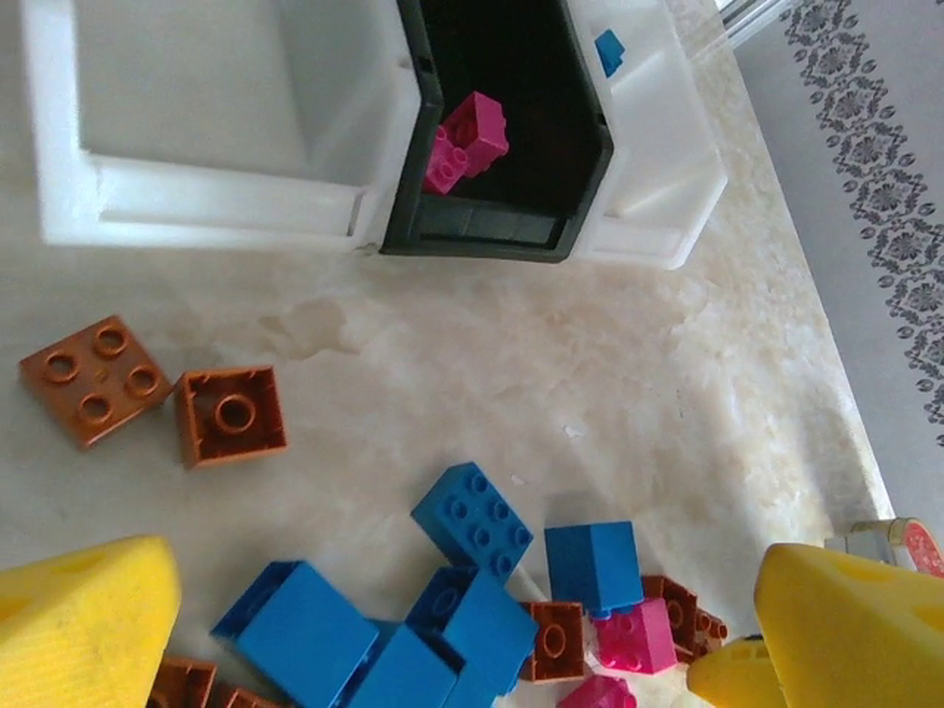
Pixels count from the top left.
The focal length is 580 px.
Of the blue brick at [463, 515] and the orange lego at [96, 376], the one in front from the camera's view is the orange lego.
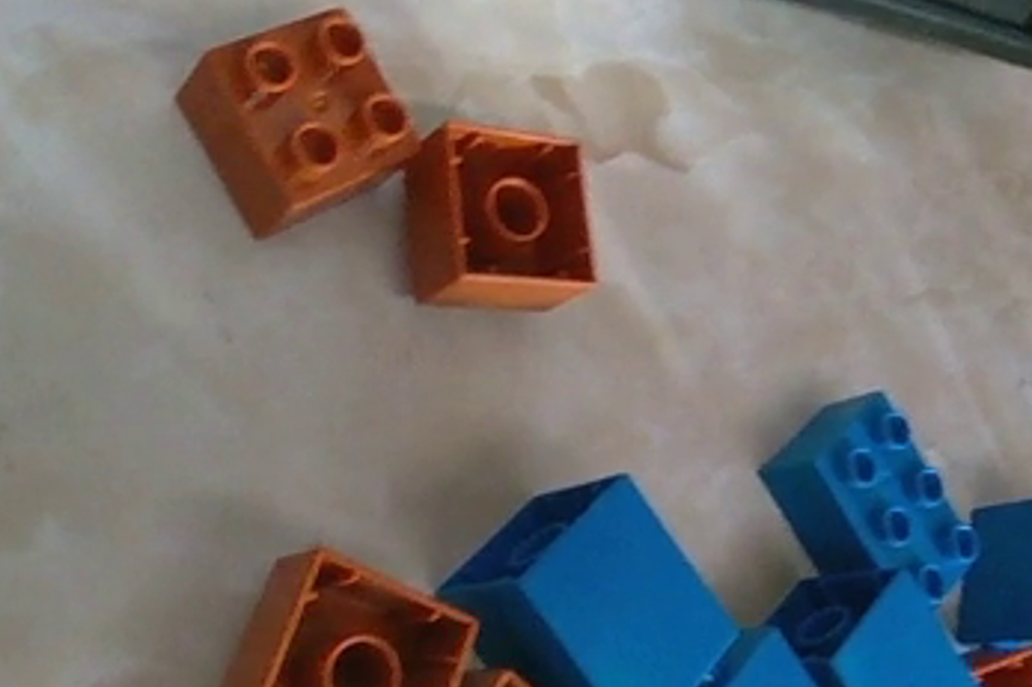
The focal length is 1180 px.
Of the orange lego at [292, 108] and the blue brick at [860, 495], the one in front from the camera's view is the orange lego.
